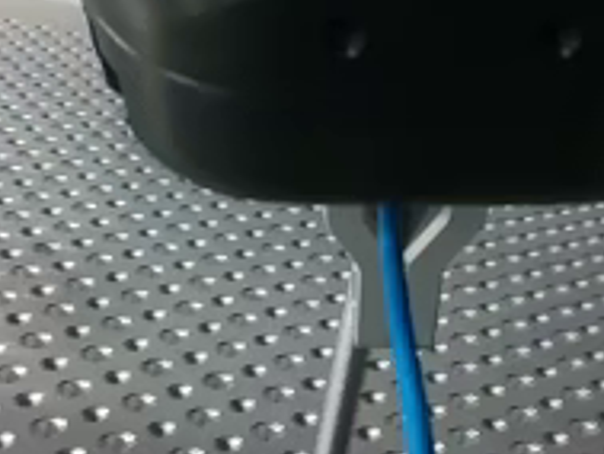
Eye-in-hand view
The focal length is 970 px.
Prompt: i need the depth for the thin grey post at (330, 439)
Give it in inches. Reply in plain English.
Response: The camera is separated from the thin grey post at (330, 439) by 9.2 in.

Prompt: i need the depth for the spot at (87, 385)
Give it in inches. Reply in plain English.
Response: The camera is separated from the spot at (87, 385) by 11.7 in.

Prompt: i need the depth for the spot at (78, 142)
Give it in inches. Reply in plain English.
Response: The camera is separated from the spot at (78, 142) by 18.3 in.

Prompt: i need the depth for the spot at (583, 330)
Give it in inches. Reply in plain English.
Response: The camera is separated from the spot at (583, 330) by 14.9 in.

Prompt: i need the depth for the spot at (135, 199)
Give it in inches. Reply in plain English.
Response: The camera is separated from the spot at (135, 199) by 16.7 in.

Prompt: i need the depth for the spot at (186, 244)
Give it in inches. Reply in plain English.
Response: The camera is separated from the spot at (186, 244) by 15.4 in.

